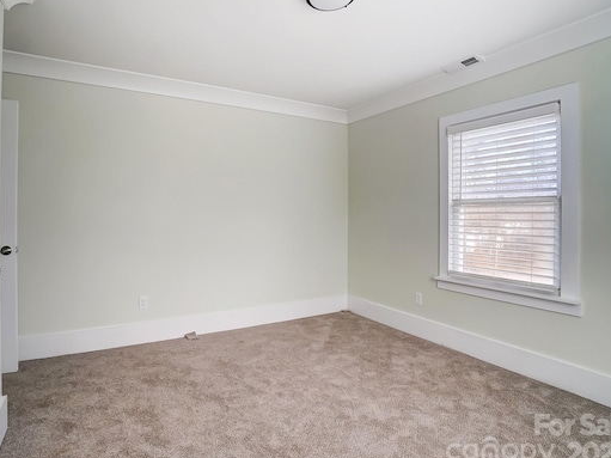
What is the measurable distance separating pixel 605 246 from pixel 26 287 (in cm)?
430

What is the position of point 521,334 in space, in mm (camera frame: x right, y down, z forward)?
(1662, 817, 2891)

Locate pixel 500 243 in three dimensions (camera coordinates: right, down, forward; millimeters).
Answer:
(1586, 119, 3053)

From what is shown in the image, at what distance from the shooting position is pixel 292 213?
13.6 ft

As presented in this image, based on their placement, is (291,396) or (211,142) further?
(211,142)

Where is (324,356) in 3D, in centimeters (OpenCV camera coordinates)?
(15, 111, 307)

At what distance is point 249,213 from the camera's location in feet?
12.6

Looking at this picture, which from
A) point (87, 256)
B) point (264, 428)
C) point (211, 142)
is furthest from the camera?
point (211, 142)

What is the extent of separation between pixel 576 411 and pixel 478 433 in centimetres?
77

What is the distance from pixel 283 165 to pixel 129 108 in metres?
1.71

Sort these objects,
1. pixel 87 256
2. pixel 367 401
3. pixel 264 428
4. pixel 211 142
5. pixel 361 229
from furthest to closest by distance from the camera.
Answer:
pixel 361 229
pixel 211 142
pixel 87 256
pixel 367 401
pixel 264 428

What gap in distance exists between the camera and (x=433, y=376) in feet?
9.09

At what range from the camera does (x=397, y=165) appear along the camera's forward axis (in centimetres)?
388

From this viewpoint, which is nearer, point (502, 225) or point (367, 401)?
point (367, 401)

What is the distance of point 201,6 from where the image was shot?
2.16m

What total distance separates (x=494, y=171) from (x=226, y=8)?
2.41 m

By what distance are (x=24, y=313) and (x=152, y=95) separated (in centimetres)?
223

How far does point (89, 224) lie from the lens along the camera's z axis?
117 inches

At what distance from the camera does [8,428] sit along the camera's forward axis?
1.84 meters

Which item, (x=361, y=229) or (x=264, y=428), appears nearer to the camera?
(x=264, y=428)

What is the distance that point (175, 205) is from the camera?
11.1ft

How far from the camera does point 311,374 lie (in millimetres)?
2719

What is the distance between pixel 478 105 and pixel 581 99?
72cm
